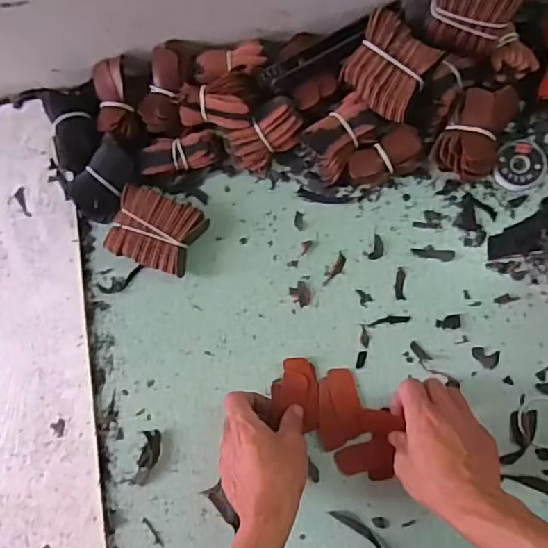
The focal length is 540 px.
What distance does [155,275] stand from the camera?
0.583 metres

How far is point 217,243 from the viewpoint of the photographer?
0.579m

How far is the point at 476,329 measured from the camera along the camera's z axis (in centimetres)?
52.5

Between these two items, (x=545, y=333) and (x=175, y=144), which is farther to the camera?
(x=175, y=144)

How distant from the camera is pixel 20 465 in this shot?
560 mm

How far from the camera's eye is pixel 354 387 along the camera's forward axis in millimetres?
528

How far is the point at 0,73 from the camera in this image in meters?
0.582

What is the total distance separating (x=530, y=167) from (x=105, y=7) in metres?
0.424

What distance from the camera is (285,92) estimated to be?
1.816 feet

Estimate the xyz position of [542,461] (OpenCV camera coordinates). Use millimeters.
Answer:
(260, 182, 494)

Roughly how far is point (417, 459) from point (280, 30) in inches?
16.89

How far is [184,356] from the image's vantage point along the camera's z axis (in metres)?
0.564

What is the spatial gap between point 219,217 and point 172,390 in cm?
18.9

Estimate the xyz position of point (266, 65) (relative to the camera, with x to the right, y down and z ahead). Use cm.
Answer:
(-0.6, -20.5, 55.6)

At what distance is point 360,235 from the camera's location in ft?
1.829

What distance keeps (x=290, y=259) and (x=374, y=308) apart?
0.101 m

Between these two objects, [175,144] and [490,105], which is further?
[175,144]

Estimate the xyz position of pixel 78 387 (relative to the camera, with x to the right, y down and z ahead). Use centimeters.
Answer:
(-20.4, 12.1, 56.7)

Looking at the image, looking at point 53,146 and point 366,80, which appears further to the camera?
point 53,146

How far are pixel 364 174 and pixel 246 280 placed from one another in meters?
0.161

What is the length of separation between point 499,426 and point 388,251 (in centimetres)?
20.6
